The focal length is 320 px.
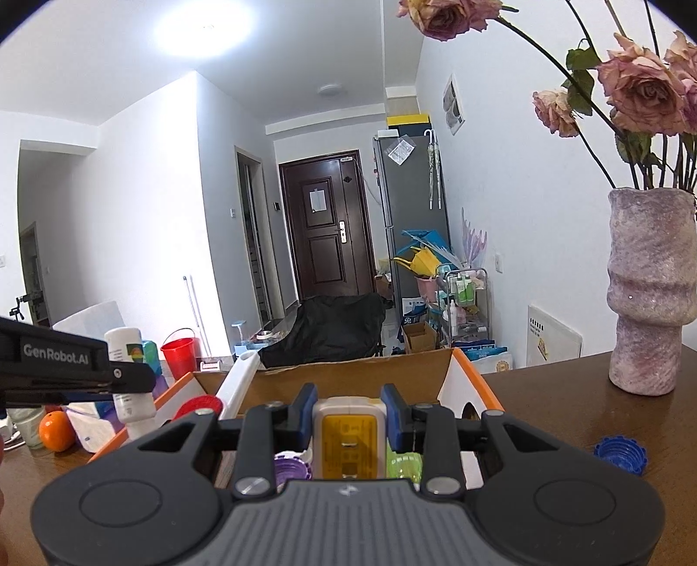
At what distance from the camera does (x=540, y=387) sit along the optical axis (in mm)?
356

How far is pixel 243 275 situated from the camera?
3175mm

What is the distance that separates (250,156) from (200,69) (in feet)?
4.603

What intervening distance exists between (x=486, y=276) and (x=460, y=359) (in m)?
1.610

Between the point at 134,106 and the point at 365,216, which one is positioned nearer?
the point at 134,106

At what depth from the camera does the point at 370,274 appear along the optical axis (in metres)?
4.644

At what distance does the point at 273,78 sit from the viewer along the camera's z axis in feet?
8.677

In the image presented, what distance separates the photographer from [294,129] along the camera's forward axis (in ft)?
13.228

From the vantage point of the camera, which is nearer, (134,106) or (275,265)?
(134,106)

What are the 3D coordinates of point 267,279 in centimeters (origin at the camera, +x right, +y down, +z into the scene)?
(-101.9, -43.0, 391.1)

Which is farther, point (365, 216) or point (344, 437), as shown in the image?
point (365, 216)

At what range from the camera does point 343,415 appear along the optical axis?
110mm

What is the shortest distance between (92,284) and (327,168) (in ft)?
11.358

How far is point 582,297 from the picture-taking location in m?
0.813

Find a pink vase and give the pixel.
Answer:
(649,296)

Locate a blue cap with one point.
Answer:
[621, 453]

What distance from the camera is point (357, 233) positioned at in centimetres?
452.9

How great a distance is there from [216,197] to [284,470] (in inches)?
114.58

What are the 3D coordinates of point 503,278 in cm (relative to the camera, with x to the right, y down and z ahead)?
(79.2, -18.7, 154.2)
